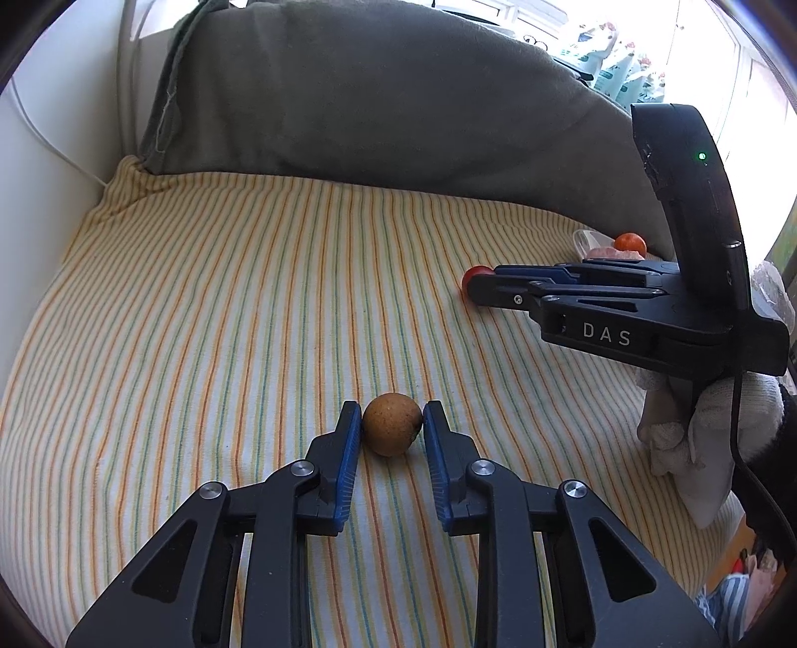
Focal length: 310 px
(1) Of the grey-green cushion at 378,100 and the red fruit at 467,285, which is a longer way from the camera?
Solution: The grey-green cushion.
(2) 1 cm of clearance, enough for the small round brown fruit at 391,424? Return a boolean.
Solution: False
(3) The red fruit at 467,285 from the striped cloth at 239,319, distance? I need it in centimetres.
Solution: 13.3 cm.
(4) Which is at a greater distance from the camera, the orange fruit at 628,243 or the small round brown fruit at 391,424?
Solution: The orange fruit.
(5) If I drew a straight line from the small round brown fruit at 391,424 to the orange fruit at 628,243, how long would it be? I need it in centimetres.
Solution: 28.4 cm.
